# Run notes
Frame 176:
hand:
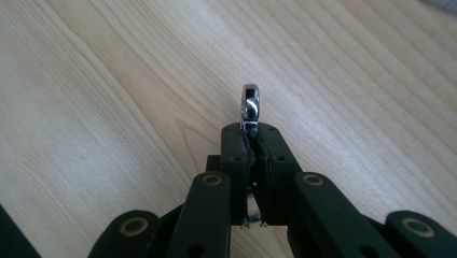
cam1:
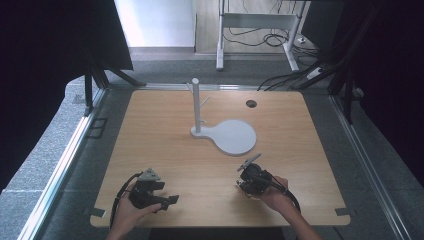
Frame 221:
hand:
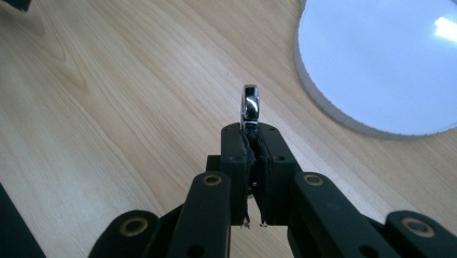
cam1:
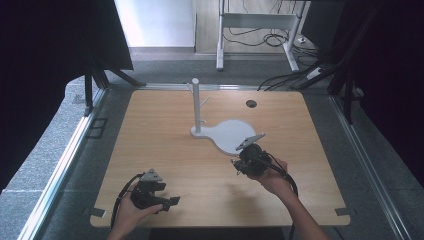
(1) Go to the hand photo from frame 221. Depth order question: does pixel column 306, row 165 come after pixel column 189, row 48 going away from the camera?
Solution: nope
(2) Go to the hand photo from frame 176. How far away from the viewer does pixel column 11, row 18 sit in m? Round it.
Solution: 0.13
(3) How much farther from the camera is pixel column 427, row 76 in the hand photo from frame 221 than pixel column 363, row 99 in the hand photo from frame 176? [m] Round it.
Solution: 0.08
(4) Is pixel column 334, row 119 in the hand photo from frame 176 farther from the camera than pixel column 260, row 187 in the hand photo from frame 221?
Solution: yep
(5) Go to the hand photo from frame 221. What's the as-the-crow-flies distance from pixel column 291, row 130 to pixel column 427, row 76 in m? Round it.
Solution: 0.13
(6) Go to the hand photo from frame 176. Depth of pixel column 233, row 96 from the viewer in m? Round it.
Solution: 0.13
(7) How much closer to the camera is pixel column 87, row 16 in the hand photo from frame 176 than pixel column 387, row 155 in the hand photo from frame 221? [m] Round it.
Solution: 0.06
